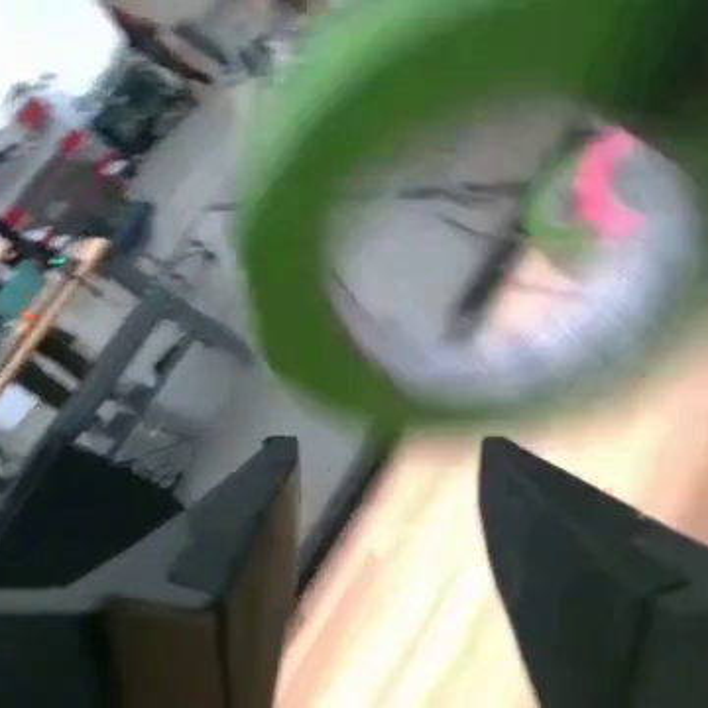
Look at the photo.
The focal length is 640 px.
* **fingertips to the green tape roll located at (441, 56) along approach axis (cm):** 3.3
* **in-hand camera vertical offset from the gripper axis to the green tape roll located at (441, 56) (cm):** 6.8 up
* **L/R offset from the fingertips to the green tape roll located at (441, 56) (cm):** 0.9 to the right
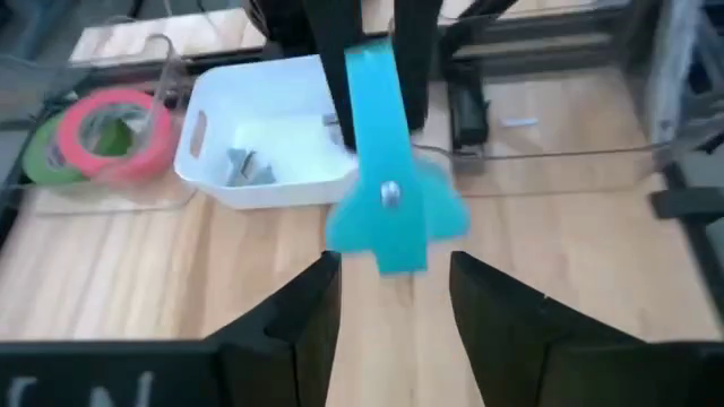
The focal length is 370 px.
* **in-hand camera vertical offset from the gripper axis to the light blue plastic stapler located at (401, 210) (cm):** 2.0 up
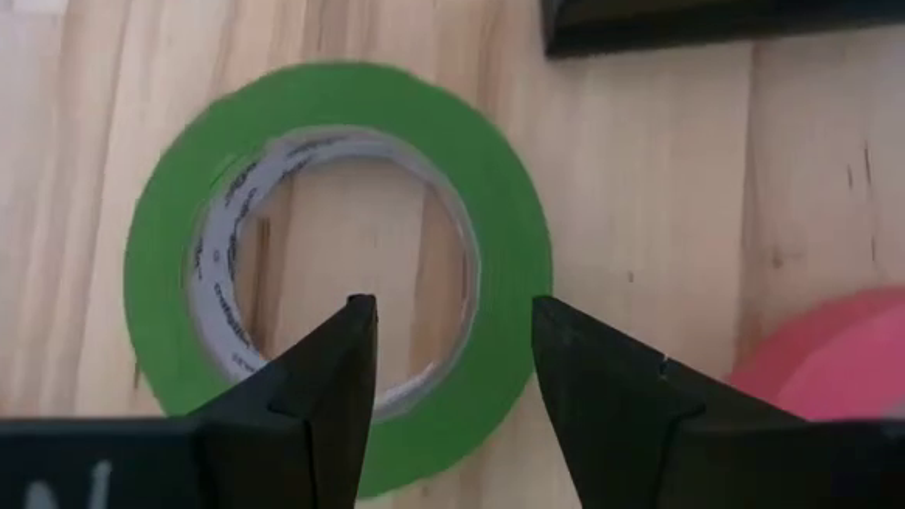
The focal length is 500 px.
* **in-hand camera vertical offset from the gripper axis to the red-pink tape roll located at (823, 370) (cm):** 1.5 down
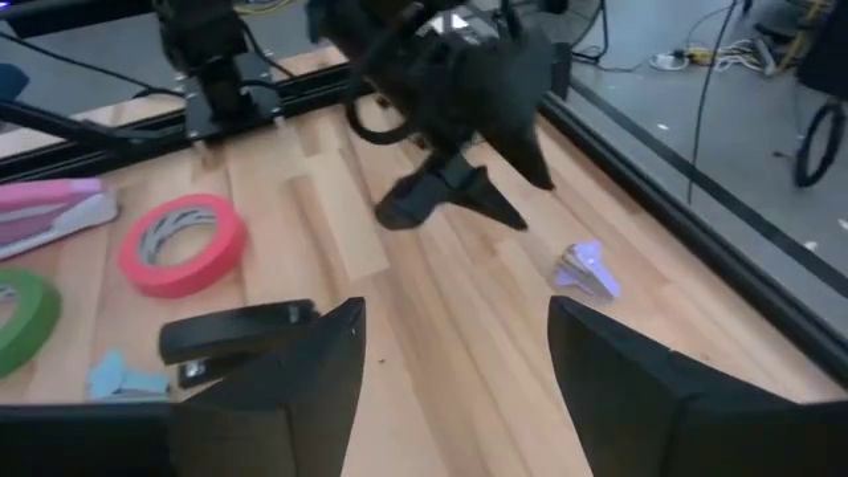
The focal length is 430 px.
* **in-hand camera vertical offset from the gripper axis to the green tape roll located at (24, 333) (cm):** 15.1 down
